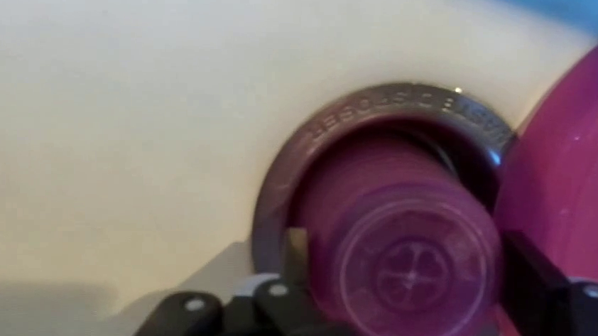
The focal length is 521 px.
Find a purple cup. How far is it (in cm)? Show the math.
Location: (415, 302)
Edges: (312, 179), (485, 320)
Apparent size = √((485 - 312)² + (320 - 179)²) = 223 px
Physical size ≈ 7.1 cm
Distance from the camera = focal length × physical size / apparent size = 521 × 7.1 / 223 = 16.6 cm
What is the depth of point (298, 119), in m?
0.180
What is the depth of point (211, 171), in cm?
17.9
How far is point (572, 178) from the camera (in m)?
0.190
